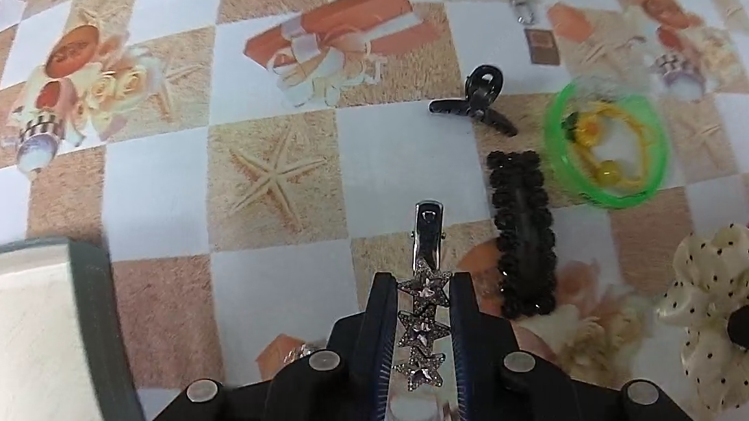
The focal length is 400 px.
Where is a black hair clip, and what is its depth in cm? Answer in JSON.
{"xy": [525, 240], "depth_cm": 17.8}
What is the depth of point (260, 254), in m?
0.168
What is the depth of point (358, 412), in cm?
6.5
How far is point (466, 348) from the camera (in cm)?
8.2
